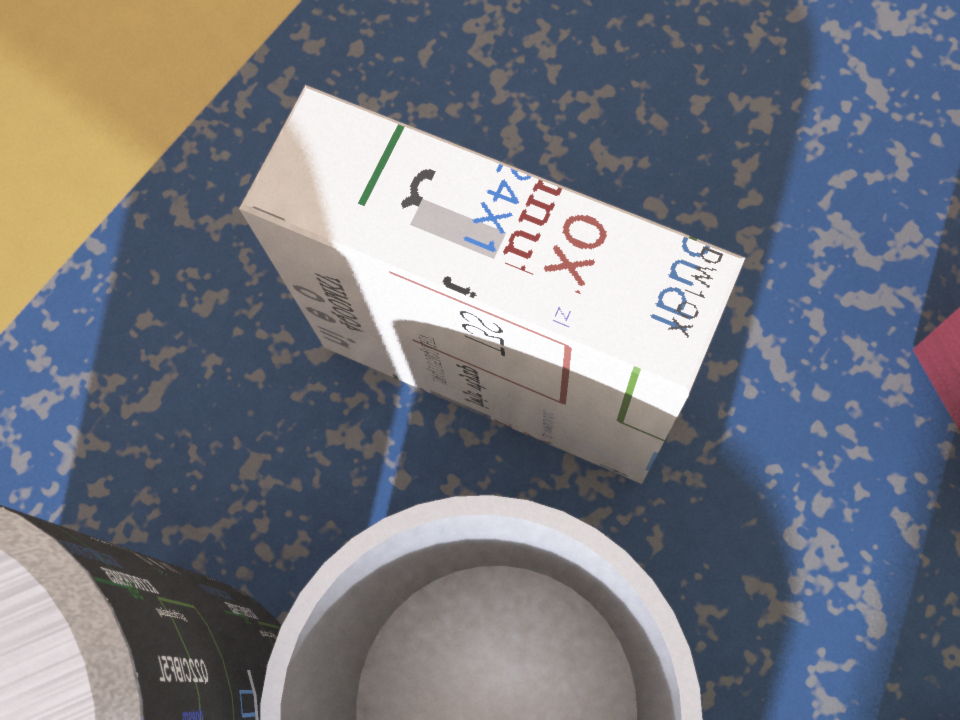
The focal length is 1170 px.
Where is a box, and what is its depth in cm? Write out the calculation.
Location: (488, 281)
Opposite edges: (251, 186), (697, 372)
Size in the image = √((697 − 251)² + (372 − 186)²) = 483 px
True size ≈ 7.9 cm
Depth = focal length × true size ÷ size in the image = 1170 × 7.9 ÷ 483 = 19.1 cm
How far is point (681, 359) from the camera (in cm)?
18.3
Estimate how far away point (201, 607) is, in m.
0.190
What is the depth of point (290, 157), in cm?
19.6
